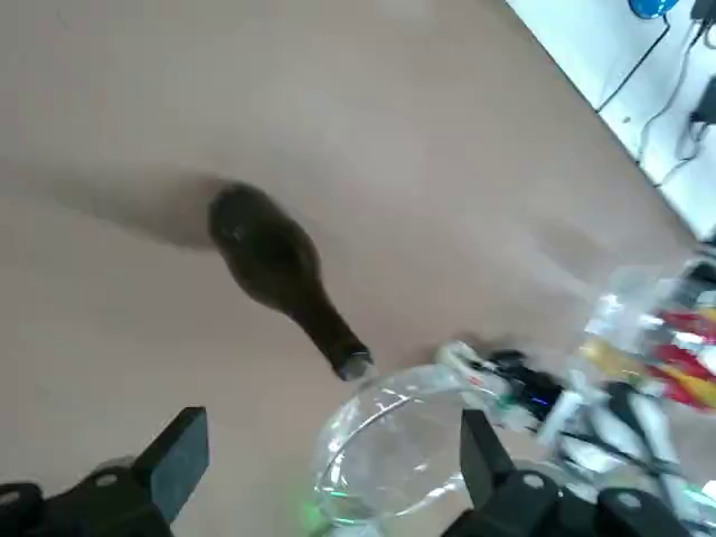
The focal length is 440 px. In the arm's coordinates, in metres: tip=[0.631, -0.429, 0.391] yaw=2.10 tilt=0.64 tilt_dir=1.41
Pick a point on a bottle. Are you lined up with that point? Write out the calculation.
Bottle: at (272, 257)
Spot straight below the gripper: (171, 162)
Error right in the image ≈ 0.054 m
Error up in the image ≈ -0.060 m
Image right, in the arm's axes = (cos(yaw), sin(yaw)) = (cos(2.10), sin(2.10)) = (-0.505, 0.863)
Image up, in the arm's axes = (-sin(yaw), cos(yaw)) = (-0.863, -0.505)
Move = error right × image right + error up × image up = 0.054 × (-0.505, 0.863) + (-0.060) × (-0.863, -0.505) = (0.025, 0.077) m
Target = tip + move = (0.631, -0.429) + (0.025, 0.077) = (0.656, -0.352) m
Length of the move = √(0.025² + 0.077²) = 0.081 m
Lined up (within 0.02 m)? 0.081 ≥ 0.02, so no
